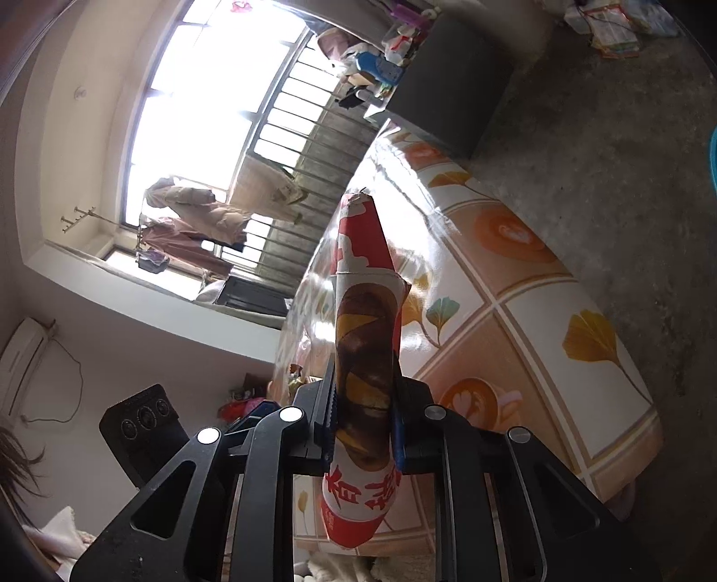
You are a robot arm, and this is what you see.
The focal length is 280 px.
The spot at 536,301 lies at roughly 123 millimeters from the camera.
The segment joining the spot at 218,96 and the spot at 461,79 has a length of 2114 millimeters.
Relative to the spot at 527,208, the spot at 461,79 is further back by 102 millimeters.
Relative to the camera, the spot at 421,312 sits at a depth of 204 millimeters.
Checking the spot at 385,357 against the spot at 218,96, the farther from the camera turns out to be the spot at 218,96.
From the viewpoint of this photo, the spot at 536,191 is 639 millimeters away.
